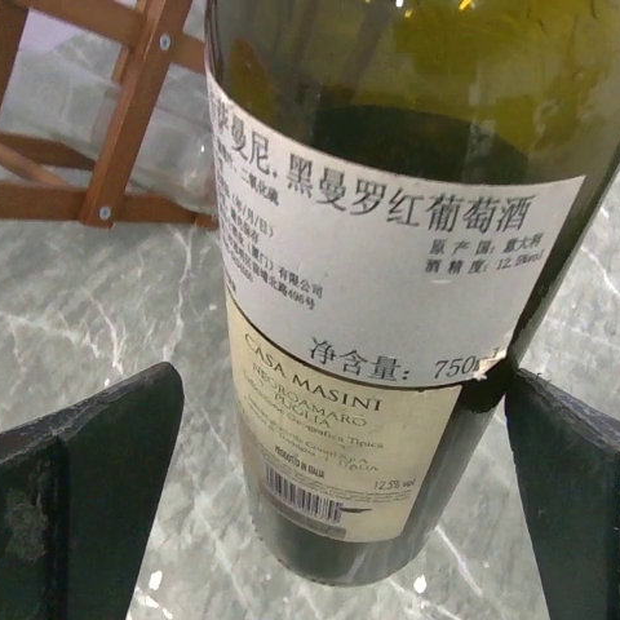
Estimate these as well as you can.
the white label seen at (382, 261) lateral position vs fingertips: 0.01 m right
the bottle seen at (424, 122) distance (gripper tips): 0.09 m
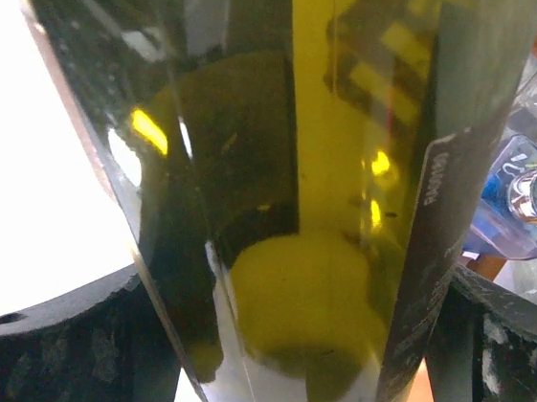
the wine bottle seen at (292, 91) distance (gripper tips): 0.10 m
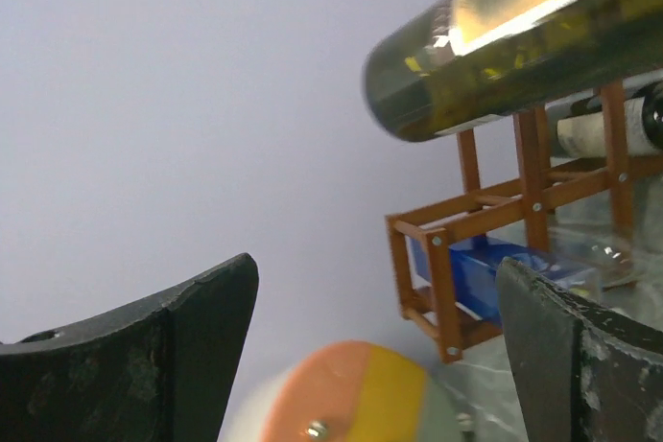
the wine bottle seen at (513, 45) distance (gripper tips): 0.12 m
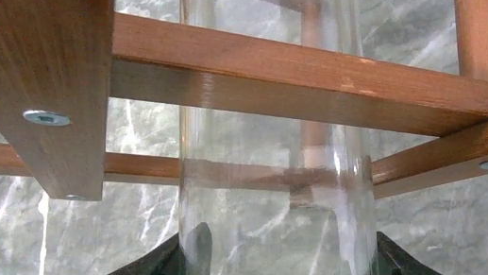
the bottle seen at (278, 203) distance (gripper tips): 0.05 m
